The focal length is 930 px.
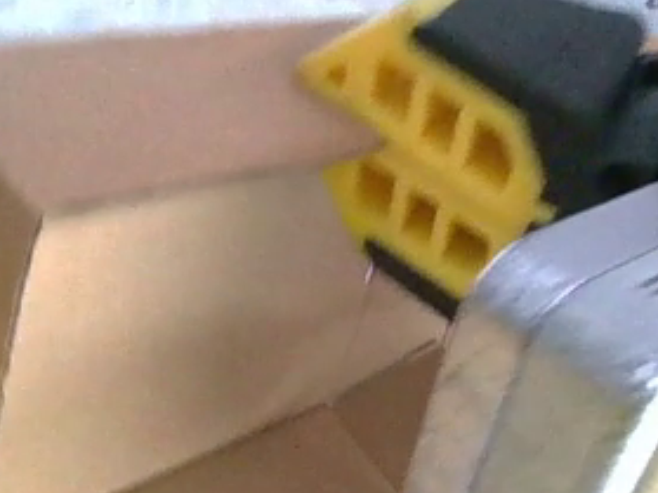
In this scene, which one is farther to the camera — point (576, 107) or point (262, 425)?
point (262, 425)

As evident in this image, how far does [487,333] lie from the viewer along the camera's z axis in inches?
3.81

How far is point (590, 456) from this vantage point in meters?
0.090

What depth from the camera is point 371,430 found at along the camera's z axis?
328 millimetres

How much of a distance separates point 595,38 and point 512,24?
0.016 meters

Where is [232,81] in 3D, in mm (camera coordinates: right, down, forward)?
(-18, -31, 179)

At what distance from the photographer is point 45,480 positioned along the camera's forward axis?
0.245 metres

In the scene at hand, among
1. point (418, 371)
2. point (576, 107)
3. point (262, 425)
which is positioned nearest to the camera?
point (576, 107)

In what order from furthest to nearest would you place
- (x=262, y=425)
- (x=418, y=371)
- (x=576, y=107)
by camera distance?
(x=418, y=371) > (x=262, y=425) > (x=576, y=107)

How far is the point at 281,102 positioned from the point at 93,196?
0.157 feet

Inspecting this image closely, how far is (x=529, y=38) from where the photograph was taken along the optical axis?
0.164m

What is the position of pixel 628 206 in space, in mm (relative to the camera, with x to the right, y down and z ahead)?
(37, -5, 112)

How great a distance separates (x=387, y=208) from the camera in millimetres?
183

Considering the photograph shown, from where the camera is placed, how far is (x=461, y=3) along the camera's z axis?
0.173m

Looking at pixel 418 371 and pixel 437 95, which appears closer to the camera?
pixel 437 95

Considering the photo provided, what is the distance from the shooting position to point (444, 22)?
0.535 ft

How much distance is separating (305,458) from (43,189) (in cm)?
19.1

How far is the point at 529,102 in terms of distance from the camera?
0.152m

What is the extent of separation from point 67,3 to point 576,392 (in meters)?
0.418

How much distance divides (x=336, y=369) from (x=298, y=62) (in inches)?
5.65

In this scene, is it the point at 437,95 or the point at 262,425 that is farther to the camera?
the point at 262,425

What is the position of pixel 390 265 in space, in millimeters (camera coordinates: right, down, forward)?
(12, 4, 184)
